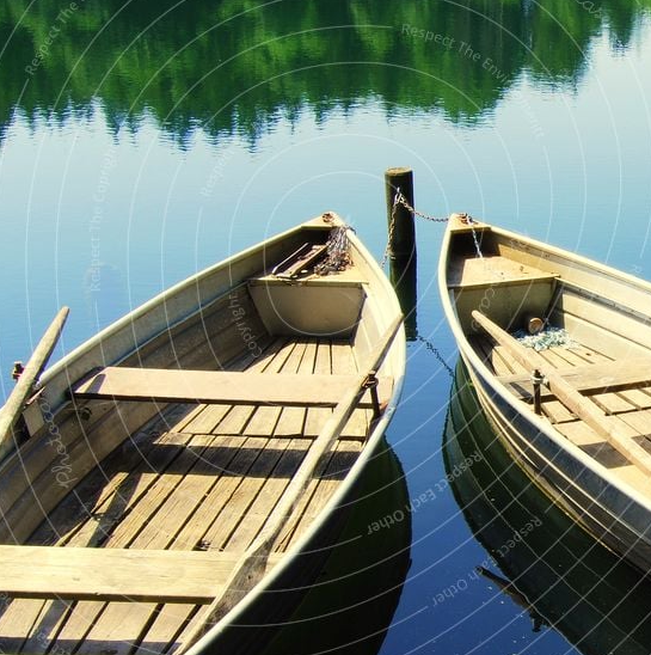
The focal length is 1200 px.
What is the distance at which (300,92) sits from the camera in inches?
1042

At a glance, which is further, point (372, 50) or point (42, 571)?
point (372, 50)

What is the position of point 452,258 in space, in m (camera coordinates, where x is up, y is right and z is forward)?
(0.82, 1.51, 14.24)

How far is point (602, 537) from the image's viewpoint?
33.1ft

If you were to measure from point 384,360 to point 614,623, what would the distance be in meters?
3.17

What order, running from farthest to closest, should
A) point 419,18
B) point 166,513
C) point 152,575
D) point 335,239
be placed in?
point 419,18 → point 335,239 → point 166,513 → point 152,575

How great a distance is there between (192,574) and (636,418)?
17.0ft

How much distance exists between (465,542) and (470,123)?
14.8 m

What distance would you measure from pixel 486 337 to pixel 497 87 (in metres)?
15.1

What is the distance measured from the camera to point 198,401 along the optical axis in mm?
10310

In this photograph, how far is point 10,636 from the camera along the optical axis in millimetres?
8140

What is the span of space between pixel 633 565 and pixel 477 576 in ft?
4.34

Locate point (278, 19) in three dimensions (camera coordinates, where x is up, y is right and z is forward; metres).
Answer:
(8.48, -1.28, 32.78)

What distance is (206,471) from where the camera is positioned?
1031 cm

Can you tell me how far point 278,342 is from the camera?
1324cm

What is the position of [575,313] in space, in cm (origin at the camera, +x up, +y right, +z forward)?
(15, 278, 1331)

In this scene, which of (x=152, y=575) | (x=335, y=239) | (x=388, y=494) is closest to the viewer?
(x=152, y=575)

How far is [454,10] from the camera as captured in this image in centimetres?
3408

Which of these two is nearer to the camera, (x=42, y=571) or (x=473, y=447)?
(x=42, y=571)

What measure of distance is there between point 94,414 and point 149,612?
261 centimetres

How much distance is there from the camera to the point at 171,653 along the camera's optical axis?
25.9ft

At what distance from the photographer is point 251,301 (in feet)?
43.7
